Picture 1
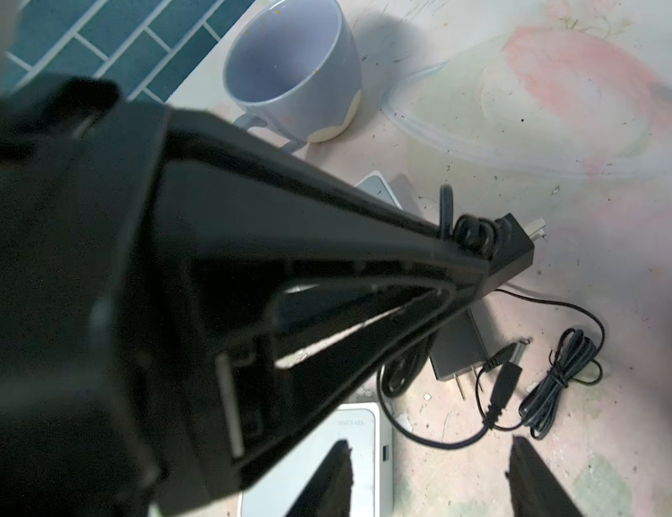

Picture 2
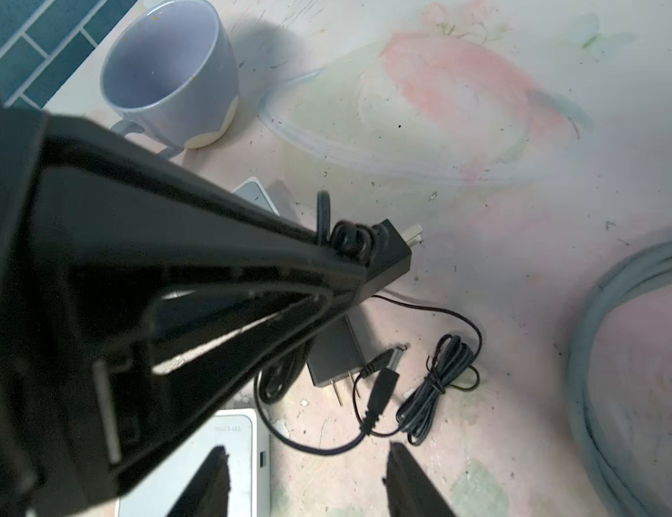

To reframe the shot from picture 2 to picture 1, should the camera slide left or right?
Left
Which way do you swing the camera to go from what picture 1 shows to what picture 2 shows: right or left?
Right
